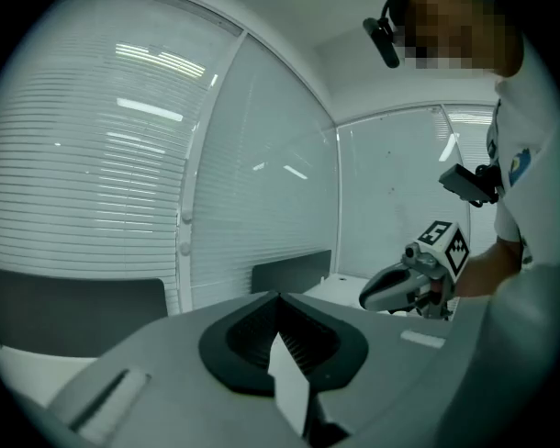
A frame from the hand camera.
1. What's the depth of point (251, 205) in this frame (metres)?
0.399
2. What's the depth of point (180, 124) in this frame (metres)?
0.220
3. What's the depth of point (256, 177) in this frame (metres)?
0.402
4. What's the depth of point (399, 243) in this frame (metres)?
0.649
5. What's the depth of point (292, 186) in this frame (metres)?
0.536
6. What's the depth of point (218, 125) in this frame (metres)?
0.286
